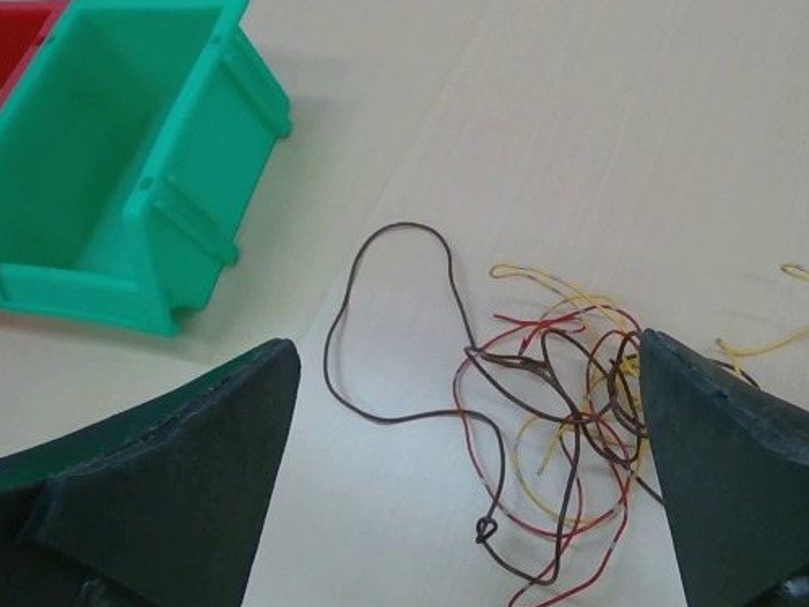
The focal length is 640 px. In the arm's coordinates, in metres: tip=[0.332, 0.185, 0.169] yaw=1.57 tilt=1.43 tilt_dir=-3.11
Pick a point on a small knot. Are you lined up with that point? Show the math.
Small knot: at (488, 526)
Going straight down, the gripper lands at: (549, 490)
Gap right in the image ≈ -0.027 m
Gap up in the image ≈ -0.013 m
Image right, in the arm's axes = (cos(yaw), sin(yaw)) = (cos(1.57), sin(1.57)) = (0.001, 1.000)
Image up, in the arm's axes = (-sin(yaw), cos(yaw)) = (-1.000, 0.001)
Move = gap right × image right + gap up × image up = -0.027 × (0.001, 1.000) + (-0.013) × (-1.000, 0.001) = (0.013, -0.027) m
Goal = tip + move = (0.332, 0.185) + (0.013, -0.027) = (0.345, 0.158) m
Distance to move = √(0.013² + (-0.027)²) = 0.030 m
Lined up (within 0.02 m)? 0.030 ≥ 0.02, so no
